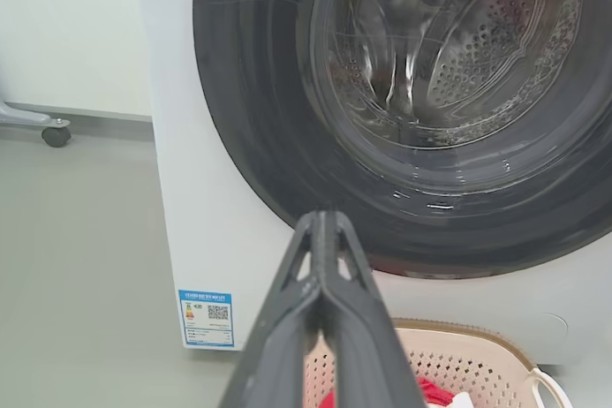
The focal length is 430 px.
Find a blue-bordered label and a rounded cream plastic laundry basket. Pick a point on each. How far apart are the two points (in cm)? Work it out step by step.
Blue-bordered label: at (204, 306), depth ~ 55.3 cm
Rounded cream plastic laundry basket: at (463, 357), depth ~ 53.5 cm
Difference across the image ~ 33.2 cm
Depth difference = 55.3 - 53.5 = 1.8 cm
Total distance = sqrt(difference across the image**2 + depth difference**2) = sqrt(33.2**2 + 1.8**2) = 33.2 cm
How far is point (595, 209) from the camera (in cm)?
44.6
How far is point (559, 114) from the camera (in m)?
0.432
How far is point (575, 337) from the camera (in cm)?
60.5
